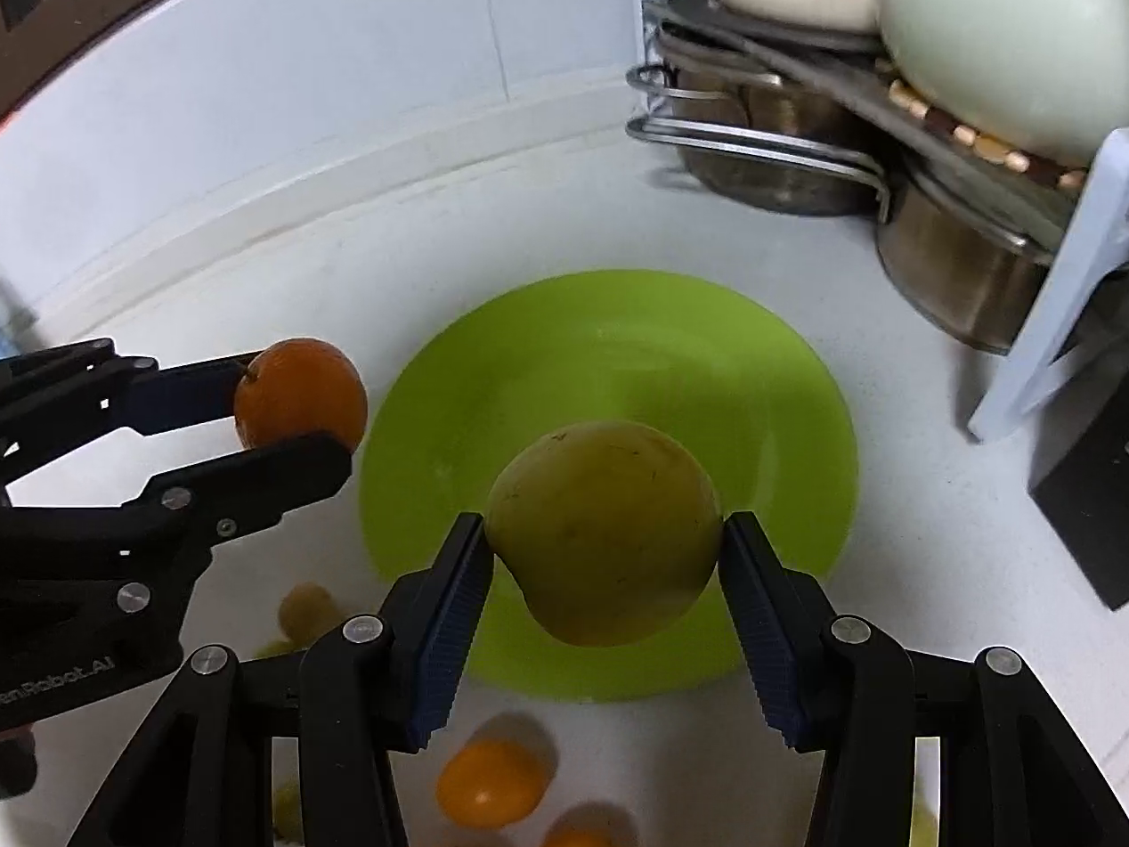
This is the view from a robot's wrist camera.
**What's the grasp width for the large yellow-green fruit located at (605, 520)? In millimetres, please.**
My estimate is 43 millimetres.

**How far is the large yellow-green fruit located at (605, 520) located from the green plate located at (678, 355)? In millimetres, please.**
Just about 188 millimetres.

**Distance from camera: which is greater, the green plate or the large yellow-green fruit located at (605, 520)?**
Looks like the green plate.

